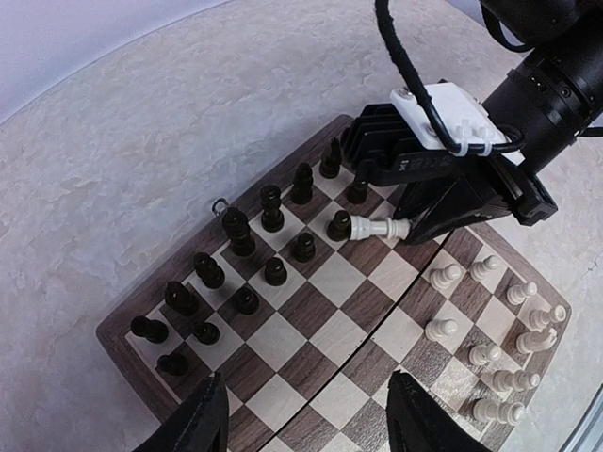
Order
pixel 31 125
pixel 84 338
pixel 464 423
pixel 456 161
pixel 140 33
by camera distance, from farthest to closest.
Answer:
pixel 140 33 → pixel 31 125 → pixel 84 338 → pixel 464 423 → pixel 456 161

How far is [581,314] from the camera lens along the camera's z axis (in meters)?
0.250

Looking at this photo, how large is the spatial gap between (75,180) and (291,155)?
22.7 cm

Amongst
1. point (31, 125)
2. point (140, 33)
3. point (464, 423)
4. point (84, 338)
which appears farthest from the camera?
point (140, 33)

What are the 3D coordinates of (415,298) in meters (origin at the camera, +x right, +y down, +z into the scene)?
(0.082, 0.052, 0.229)

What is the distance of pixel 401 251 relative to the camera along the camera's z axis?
0.244 m

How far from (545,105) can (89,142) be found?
0.406m

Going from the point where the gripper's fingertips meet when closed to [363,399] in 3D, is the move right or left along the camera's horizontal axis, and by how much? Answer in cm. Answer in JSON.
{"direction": "right", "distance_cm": 3.9}

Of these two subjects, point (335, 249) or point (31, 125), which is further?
point (31, 125)

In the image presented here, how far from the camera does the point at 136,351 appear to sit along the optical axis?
0.671ft

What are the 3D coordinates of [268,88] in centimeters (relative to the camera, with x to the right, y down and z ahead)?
(-3.8, -15.2, 34.5)

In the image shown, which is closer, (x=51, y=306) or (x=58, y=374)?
(x=58, y=374)

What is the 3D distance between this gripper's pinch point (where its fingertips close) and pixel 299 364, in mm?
121

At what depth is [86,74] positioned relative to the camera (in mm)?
359

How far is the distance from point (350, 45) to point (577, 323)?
0.422 metres

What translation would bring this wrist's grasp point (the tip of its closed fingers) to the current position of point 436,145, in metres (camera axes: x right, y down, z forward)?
(0.055, -0.085, 0.036)

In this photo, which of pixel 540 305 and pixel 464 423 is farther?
pixel 540 305

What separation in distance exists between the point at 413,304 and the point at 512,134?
0.448ft

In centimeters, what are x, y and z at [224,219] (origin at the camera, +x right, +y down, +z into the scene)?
(-4.7, -0.4, 19.7)

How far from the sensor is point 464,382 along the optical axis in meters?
0.204

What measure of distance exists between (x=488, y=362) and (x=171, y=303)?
227 millimetres

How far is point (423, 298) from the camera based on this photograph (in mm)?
230

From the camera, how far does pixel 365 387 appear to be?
0.665 ft

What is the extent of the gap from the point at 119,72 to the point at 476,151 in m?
0.424

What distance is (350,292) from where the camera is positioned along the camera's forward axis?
0.230 meters

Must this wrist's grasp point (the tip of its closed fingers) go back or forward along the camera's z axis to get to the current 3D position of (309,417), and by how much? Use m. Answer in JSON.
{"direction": "forward", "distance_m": 0.099}

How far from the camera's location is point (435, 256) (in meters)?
0.244
